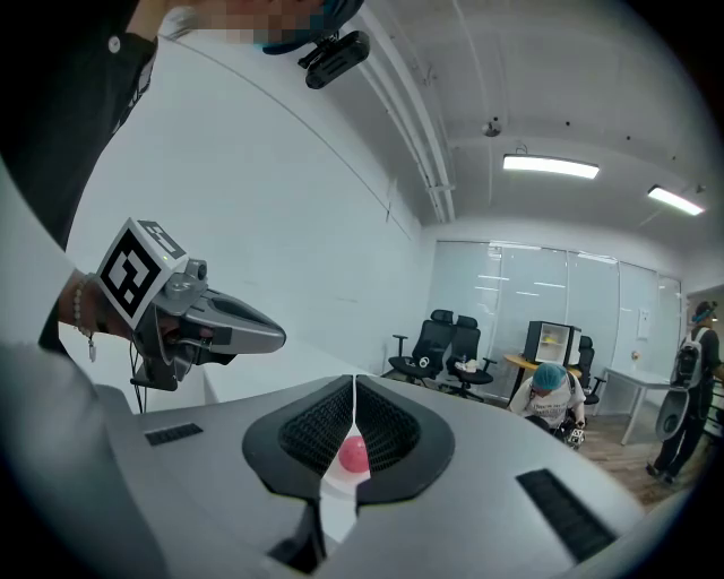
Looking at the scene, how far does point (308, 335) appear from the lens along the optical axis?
1127mm

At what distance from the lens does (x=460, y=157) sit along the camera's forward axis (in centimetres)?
201.7

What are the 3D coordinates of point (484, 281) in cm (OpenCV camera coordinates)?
(184.9, -12.4, 225.9)

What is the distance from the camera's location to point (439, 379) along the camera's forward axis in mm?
2261

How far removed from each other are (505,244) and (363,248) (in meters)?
2.281

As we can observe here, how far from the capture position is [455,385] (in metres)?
2.106

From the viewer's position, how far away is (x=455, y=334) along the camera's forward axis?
192.6cm

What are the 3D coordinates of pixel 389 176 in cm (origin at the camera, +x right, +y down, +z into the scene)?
(32.0, -130.9, 176.9)

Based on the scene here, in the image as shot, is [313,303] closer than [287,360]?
No

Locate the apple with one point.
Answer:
(356, 455)

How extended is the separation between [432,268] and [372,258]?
4.817ft

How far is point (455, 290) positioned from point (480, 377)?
1313 mm

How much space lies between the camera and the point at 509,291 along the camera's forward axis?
6.698 feet

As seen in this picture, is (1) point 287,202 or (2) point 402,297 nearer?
(1) point 287,202

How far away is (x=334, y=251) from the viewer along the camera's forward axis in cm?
123.9

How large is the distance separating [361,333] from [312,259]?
901 millimetres

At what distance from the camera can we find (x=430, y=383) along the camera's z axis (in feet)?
7.558

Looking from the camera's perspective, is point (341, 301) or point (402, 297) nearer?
point (341, 301)
